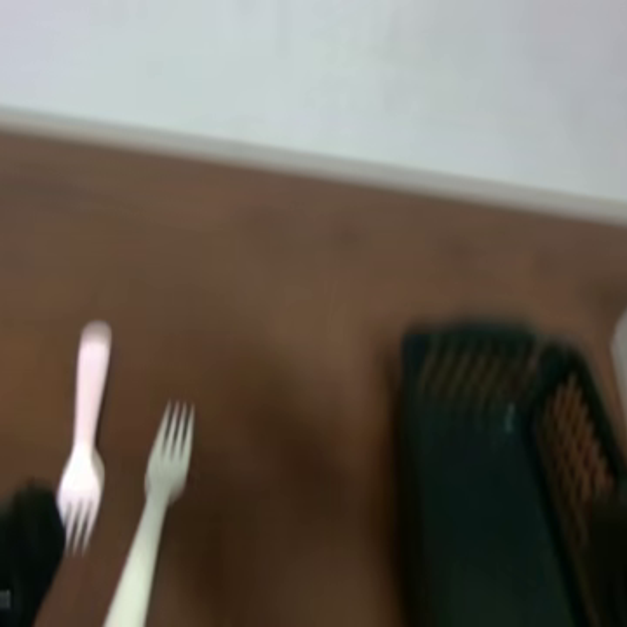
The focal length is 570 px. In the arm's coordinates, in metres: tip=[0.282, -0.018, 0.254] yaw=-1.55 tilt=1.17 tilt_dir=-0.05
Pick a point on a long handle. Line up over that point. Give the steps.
Long handle: pixel (133, 589)
Where the gripper would land: below the picture
Error right in the picture ≈ -0.063 m
Error up in the picture ≈ 0.054 m
Picture right, in the arm's axes = (cos(yaw), sin(yaw)) = (cos(-1.55), sin(-1.55)) = (0.021, -1.000)
Picture up, in the arm's axes = (-sin(yaw), cos(yaw)) = (1.000, 0.021)
Move = error right × picture right + error up × picture up = -0.063 × (0.021, -1.000) + 0.054 × (1.000, 0.021) = (0.053, 0.064) m
New position = tip + move = (0.282, -0.018) + (0.053, 0.064) = (0.335, 0.046) m
Distance to move = √(0.053² + 0.064²) = 0.083 m
Lined up before the move (within 0.02 m)? 0.083 ≥ 0.02, so no
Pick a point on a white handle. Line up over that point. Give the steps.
White handle: pixel (94, 349)
Where the gripper would land: below the picture
Error right in the picture ≈ -0.124 m
Error up in the picture ≈ 0.219 m
Picture right, in the arm's axes = (cos(yaw), sin(yaw)) = (cos(-1.55), sin(-1.55)) = (0.021, -1.000)
Picture up, in the arm's axes = (-sin(yaw), cos(yaw)) = (1.000, 0.021)
Move = error right × picture right + error up × picture up = -0.124 × (0.021, -1.000) + 0.219 × (1.000, 0.021) = (0.216, 0.129) m
New position = tip + move = (0.282, -0.018) + (0.216, 0.129) = (0.498, 0.111) m
Distance to move = √(0.216² + 0.129²) = 0.252 m
Lined up before the move (within 0.02 m)? 0.252 ≥ 0.02, so no
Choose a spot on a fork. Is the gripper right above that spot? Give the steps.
Fork: pixel (82, 478)
Where the gripper would land: below the picture
Error right in the picture ≈ -0.107 m
Error up in the picture ≈ 0.117 m
Picture right, in the arm's axes = (cos(yaw), sin(yaw)) = (cos(-1.55), sin(-1.55)) = (0.021, -1.000)
Picture up, in the arm's axes = (-sin(yaw), cos(yaw)) = (1.000, 0.021)
Move = error right × picture right + error up × picture up = -0.107 × (0.021, -1.000) + 0.117 × (1.000, 0.021) = (0.115, 0.109) m
New position = tip + move = (0.282, -0.018) + (0.115, 0.109) = (0.397, 0.091) m
Distance to move = √(0.115² + 0.109²) = 0.158 m
Lined up (within 0.02 m)? 0.158 ≥ 0.02, so no
